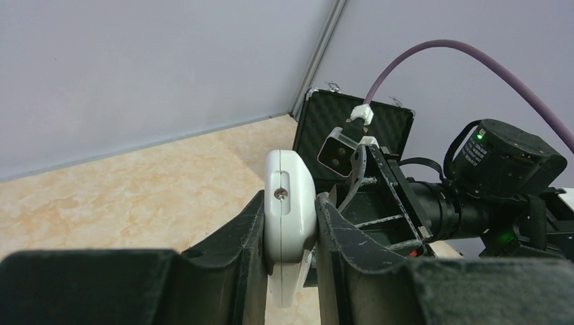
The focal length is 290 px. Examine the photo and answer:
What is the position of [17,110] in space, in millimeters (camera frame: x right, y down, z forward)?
(-406, -78, 429)

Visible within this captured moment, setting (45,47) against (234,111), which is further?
(234,111)

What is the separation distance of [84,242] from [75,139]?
201 mm

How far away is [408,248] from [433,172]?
2.083 ft

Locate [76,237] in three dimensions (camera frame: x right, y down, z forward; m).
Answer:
(-0.321, 0.112, 0.430)

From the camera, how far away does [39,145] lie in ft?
1.585

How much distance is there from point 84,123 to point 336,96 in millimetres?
478

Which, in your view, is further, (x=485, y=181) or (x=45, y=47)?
(x=45, y=47)

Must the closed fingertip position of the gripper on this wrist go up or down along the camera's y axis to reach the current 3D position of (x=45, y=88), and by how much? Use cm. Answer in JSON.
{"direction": "up", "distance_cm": 13.1}

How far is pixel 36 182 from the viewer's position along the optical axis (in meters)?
0.473

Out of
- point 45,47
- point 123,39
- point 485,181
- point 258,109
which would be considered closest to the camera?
point 485,181

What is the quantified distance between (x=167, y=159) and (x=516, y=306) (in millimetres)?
653

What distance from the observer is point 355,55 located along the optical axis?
0.834 metres

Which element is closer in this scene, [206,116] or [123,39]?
[123,39]

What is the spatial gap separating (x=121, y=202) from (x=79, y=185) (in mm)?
75

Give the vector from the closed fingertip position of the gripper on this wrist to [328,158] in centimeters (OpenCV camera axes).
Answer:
(4.0, -2.3, 17.0)

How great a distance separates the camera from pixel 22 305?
0.031m

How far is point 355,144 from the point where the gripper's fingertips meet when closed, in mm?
170

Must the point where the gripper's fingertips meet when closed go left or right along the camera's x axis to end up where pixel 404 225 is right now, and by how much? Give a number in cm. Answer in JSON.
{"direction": "right", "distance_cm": 8.3}

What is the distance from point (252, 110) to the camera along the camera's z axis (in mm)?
856

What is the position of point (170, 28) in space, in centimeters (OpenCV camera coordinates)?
(-21.8, -24.1, 52.1)

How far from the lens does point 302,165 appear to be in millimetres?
121

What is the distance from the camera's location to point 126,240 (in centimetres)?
45.5

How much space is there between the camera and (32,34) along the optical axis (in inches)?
15.30

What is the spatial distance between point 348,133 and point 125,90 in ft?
1.441

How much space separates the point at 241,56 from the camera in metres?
0.689

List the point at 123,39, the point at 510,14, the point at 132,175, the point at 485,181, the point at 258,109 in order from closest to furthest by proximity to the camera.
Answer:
the point at 485,181, the point at 123,39, the point at 132,175, the point at 510,14, the point at 258,109
